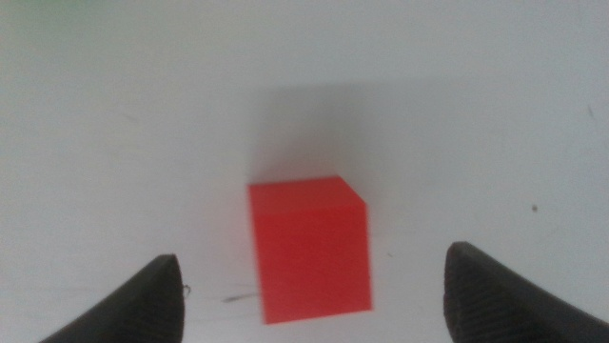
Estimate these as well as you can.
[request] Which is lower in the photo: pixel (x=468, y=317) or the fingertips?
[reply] pixel (x=468, y=317)
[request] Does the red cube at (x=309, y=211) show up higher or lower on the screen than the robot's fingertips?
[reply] higher
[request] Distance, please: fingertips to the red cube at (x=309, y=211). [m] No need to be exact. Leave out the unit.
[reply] 0.05
